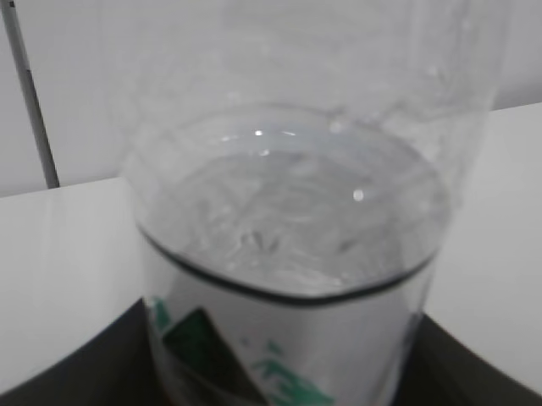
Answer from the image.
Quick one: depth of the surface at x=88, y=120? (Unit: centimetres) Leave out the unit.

29.8

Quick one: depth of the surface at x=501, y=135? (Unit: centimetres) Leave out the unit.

40.6

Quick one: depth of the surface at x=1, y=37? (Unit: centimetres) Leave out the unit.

25.6

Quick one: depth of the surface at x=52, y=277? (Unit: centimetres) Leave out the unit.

22.3

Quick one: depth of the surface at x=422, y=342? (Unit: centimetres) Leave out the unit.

8.6

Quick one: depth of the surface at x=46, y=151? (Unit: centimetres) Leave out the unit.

29.8

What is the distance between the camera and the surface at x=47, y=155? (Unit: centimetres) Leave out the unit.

29.9

